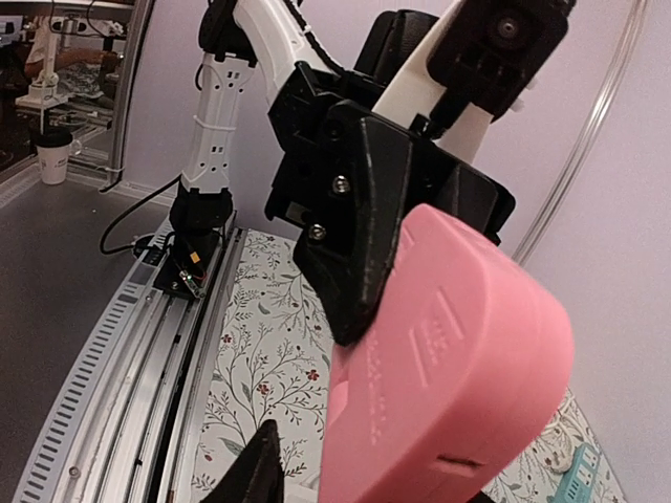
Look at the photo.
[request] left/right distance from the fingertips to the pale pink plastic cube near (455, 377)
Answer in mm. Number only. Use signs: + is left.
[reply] -11
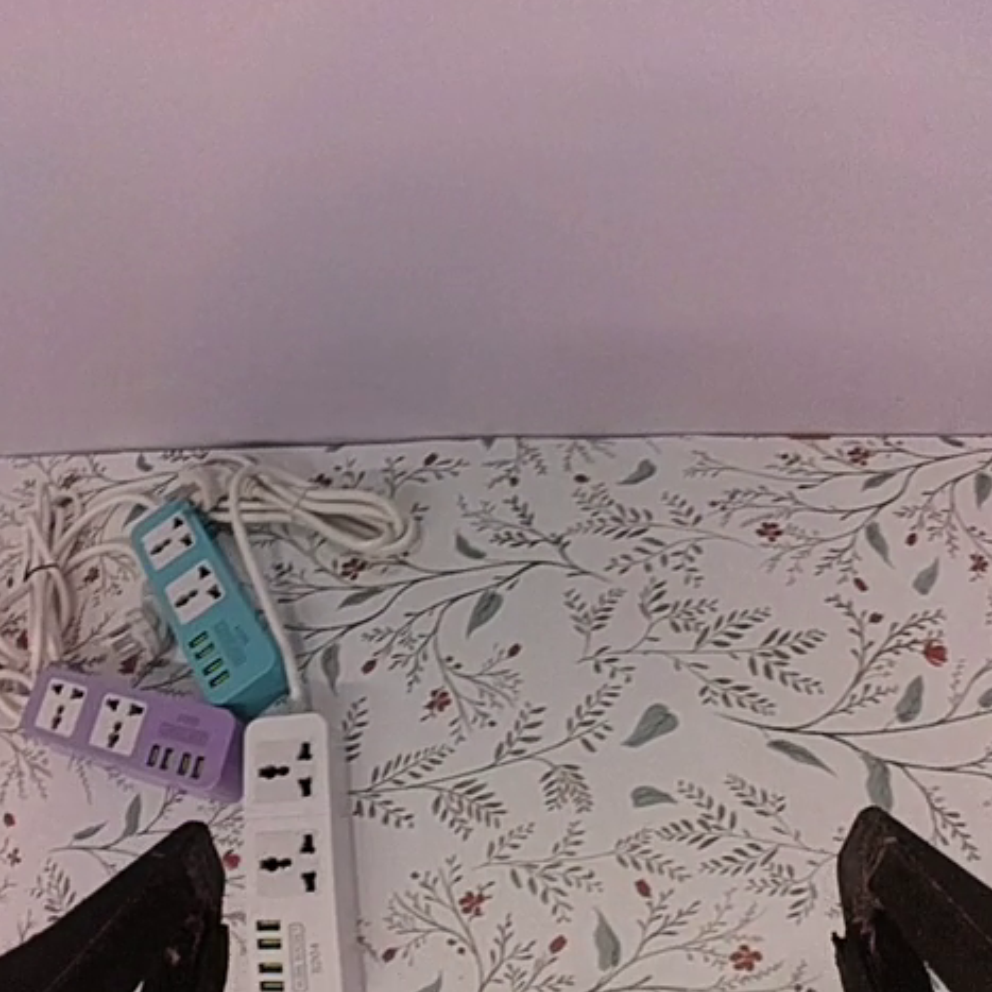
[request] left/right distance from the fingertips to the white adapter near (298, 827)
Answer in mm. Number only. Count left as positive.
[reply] +112
